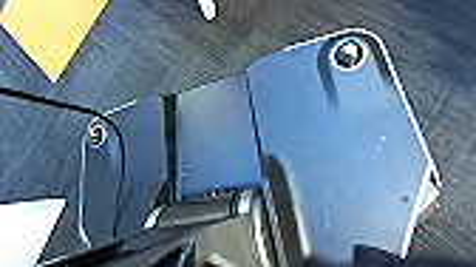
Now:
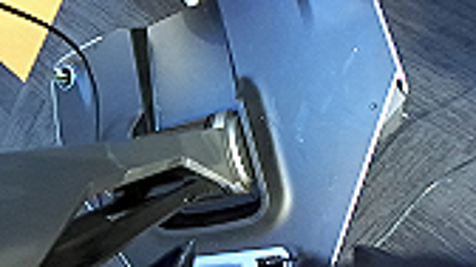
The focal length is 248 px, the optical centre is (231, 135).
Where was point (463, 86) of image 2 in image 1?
[462, 87]
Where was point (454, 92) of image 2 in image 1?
[454, 92]
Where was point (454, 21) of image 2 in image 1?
[449, 29]
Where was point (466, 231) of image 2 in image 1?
out of view
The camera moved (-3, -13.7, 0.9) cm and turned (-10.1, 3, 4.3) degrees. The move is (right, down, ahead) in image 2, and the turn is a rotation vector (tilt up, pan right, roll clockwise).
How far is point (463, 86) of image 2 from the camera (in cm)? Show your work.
Same point in image 1: (462, 87)
Lens distortion: small
Without the rotation = (462, 87) rotated by (10.1, -3, -4.3) degrees = (445, 26)
Shift in y = 26 − 86 = -60 px
Pixels from centre = 26 − 135 = -109 px
Depth = (focal length × move down − pixels from centre × move ahead) ÷ shift = (248 × (-13.7) − (-109) × 0.9) ÷ (-60) = (-3397.6 − (-98.1)) ÷ (-60) = -3299.5 ÷ (-60) = 55.0 cm
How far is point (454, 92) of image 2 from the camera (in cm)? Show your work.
Same point in image 1: (454, 92)
Lens distortion: small
Without the rotation = (454, 92) rotated by (10.1, -3, -4.3) degrees = (437, 31)
Shift in y = 31 − 92 = -61 px
Pixels from centre = 31 − 135 = -104 px
Depth = (focal length × move down − pixels from centre × move ahead) ÷ shift = (248 × (-13.7) − (-104) × 0.9) ÷ (-61) = (-3397.6 − (-93.6)) ÷ (-61) = -3304 ÷ (-61) = 54.2 cm
